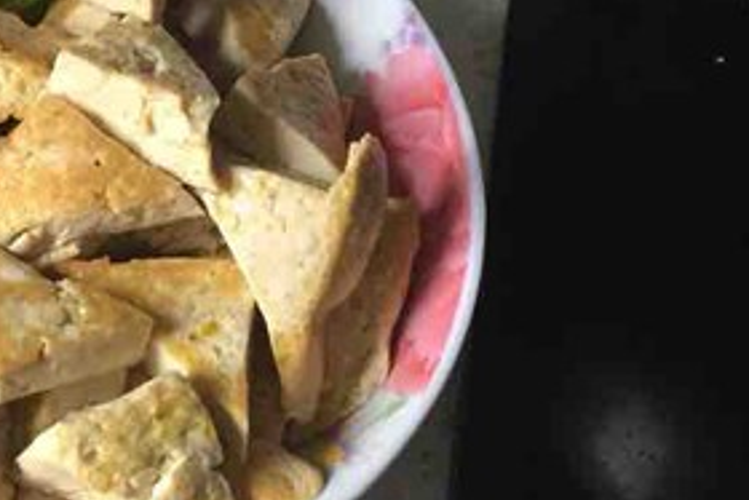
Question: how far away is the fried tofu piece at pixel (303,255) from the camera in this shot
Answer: Approximately 22.7 inches.

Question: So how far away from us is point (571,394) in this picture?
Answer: Looks like 24.4 inches.

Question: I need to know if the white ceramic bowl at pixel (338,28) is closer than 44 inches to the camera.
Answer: Yep.

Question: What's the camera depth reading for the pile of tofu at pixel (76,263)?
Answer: Roughly 23.6 inches.

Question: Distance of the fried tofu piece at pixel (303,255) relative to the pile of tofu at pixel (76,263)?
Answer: I'd say 2.0 inches.

